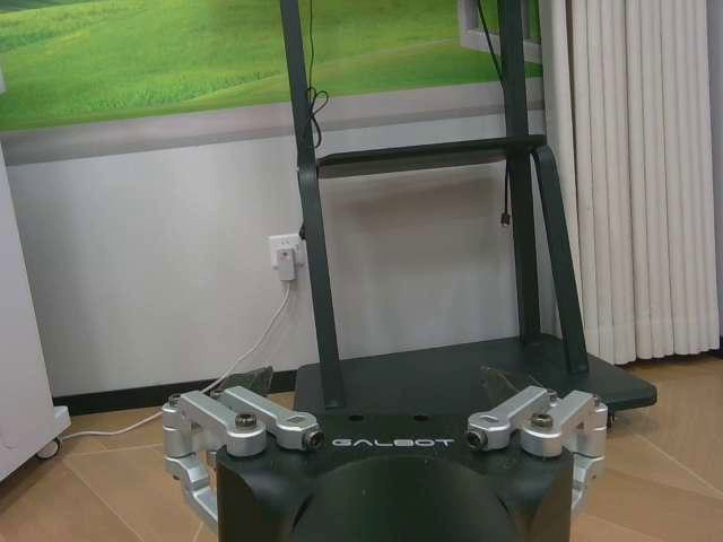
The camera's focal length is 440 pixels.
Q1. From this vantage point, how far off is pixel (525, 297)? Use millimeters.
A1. About 1133 millimeters

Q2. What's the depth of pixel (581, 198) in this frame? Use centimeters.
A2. About 107.7 centimeters

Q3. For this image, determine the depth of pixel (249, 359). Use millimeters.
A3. About 1233 millimeters

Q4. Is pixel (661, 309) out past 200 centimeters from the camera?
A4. No

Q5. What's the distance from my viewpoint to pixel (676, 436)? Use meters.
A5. About 0.828 meters

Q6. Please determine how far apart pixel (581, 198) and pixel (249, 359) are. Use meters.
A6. About 0.961 meters

